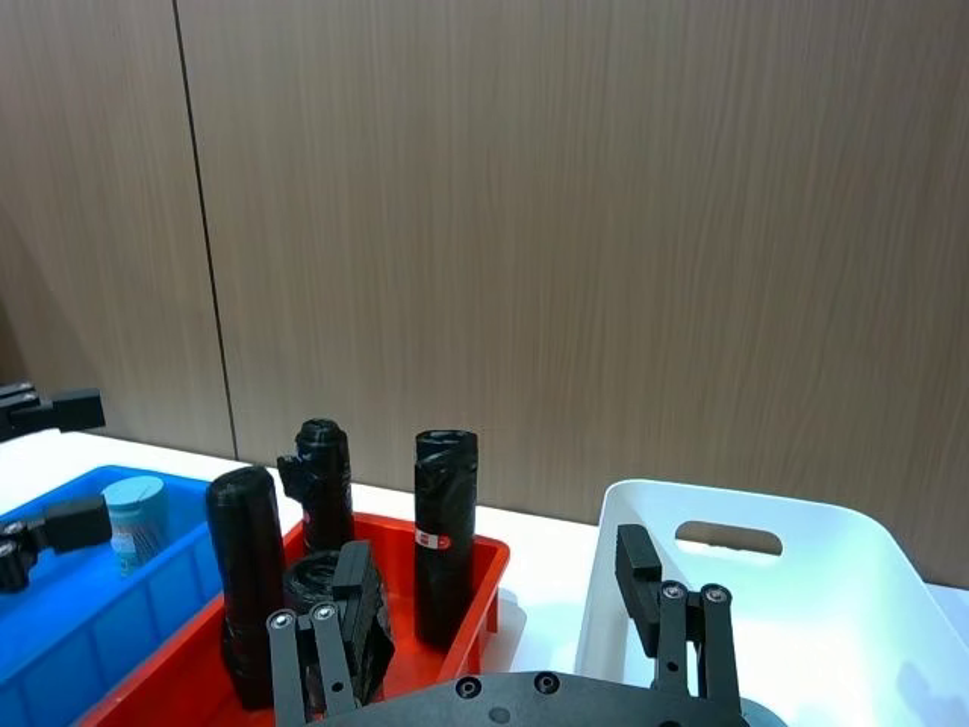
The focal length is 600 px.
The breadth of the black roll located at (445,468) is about 41 mm.
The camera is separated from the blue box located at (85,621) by 383 mm.
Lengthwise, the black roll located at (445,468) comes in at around 163 mm.
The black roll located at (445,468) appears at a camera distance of 414 mm.
